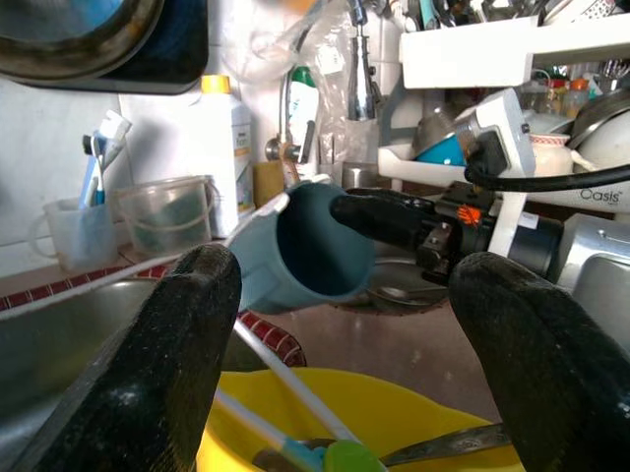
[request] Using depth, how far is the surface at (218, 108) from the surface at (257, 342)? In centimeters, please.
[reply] 40 cm
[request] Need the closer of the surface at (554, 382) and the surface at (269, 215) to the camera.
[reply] The surface at (554, 382)
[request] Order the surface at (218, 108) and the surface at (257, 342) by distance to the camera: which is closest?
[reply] The surface at (257, 342)
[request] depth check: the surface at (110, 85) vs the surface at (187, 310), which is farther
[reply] The surface at (110, 85)
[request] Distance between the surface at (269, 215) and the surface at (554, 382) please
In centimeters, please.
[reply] 20 cm
